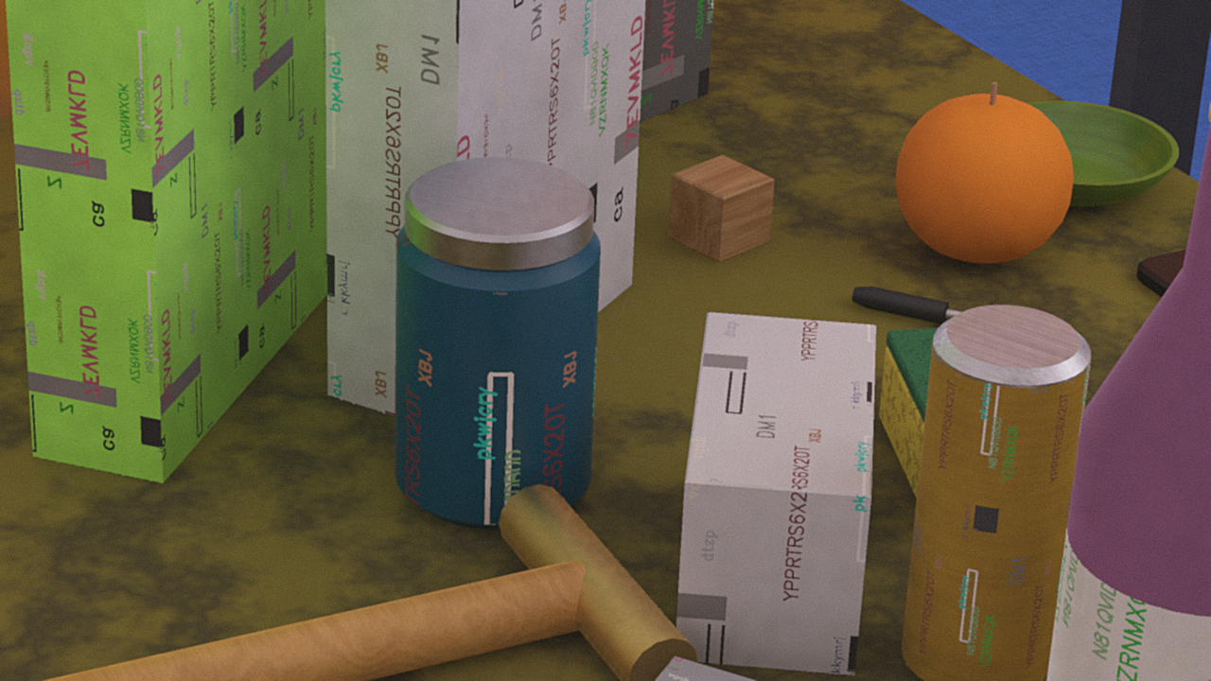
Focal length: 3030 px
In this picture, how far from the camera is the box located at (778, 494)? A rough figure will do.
104 cm
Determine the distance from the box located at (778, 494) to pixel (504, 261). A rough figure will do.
14 cm
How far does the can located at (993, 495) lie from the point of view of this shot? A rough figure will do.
102 cm
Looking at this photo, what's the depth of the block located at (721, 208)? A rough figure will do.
134 cm
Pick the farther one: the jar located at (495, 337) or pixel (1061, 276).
pixel (1061, 276)
